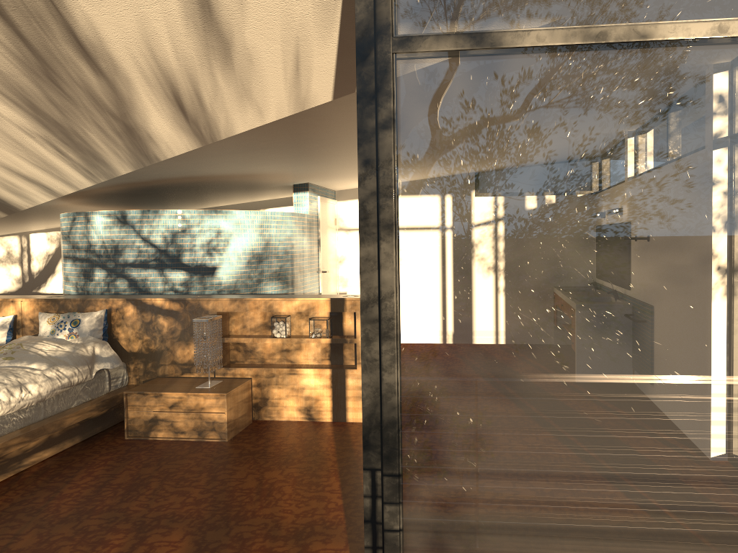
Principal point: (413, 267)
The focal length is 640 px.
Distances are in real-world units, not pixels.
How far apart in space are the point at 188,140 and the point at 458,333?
10.6 ft

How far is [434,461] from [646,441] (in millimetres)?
637

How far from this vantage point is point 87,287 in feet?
20.1

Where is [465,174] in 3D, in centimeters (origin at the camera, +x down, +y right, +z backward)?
(-28, 16, -192)

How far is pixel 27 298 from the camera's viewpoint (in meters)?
5.26

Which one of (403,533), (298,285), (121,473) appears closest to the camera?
(403,533)

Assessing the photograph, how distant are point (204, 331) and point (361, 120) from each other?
327cm

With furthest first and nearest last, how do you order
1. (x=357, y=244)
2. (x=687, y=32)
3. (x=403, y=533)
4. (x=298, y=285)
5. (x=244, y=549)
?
(x=357, y=244) → (x=298, y=285) → (x=244, y=549) → (x=403, y=533) → (x=687, y=32)

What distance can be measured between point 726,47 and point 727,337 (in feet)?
2.73

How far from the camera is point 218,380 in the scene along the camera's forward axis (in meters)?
4.94

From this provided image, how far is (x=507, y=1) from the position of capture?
188cm

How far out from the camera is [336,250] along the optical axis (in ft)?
28.6

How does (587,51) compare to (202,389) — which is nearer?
(587,51)

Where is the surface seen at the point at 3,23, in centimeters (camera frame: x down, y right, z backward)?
(-107, -180, -280)

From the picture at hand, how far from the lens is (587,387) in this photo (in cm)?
190

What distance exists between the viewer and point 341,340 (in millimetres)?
4948

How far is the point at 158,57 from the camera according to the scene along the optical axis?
3.14 meters

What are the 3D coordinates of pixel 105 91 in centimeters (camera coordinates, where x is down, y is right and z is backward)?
(-99, -173, -357)

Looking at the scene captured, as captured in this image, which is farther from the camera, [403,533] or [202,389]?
[202,389]

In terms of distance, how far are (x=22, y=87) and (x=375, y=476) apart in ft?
9.89

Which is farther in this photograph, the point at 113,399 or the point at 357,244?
the point at 357,244

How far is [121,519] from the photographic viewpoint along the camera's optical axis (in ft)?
10.7

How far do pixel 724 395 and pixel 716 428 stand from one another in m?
0.10
